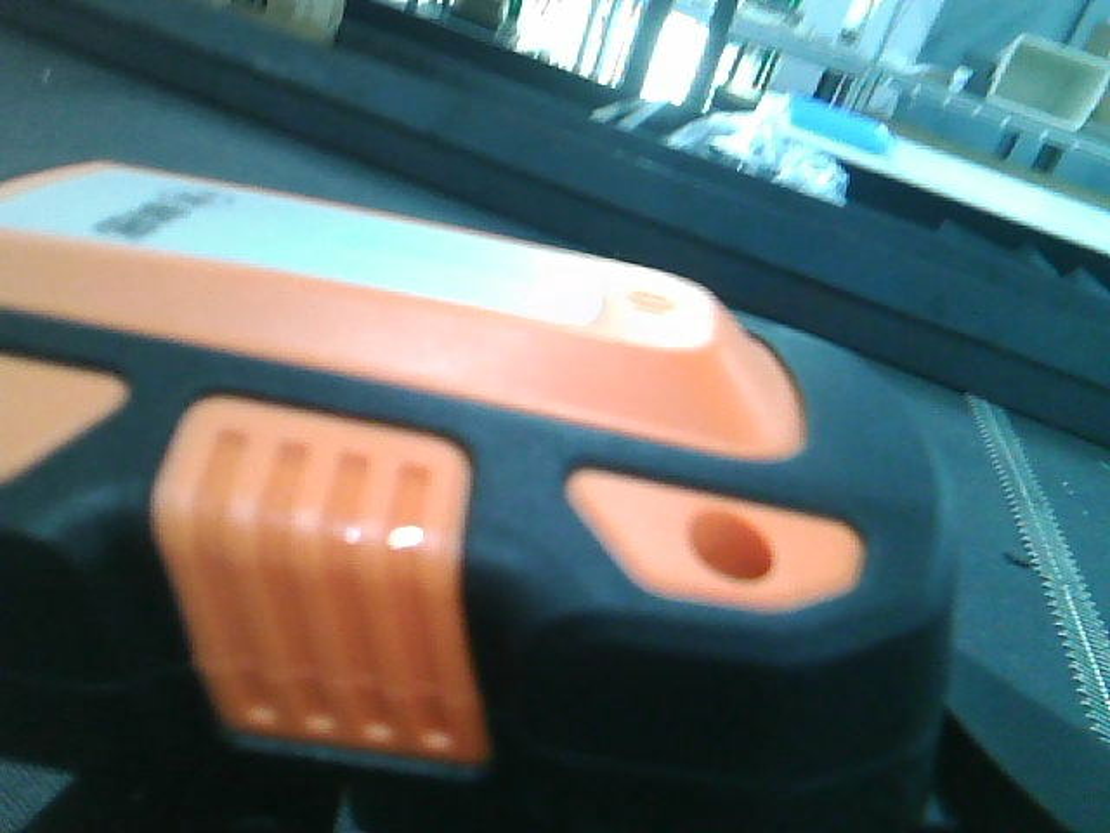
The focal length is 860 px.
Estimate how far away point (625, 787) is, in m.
0.061
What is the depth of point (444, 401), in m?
0.067
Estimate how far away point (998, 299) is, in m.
0.613
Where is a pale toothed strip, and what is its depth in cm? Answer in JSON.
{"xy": [1041, 554], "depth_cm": 46.2}
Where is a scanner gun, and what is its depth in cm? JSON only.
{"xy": [436, 519], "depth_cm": 6.0}
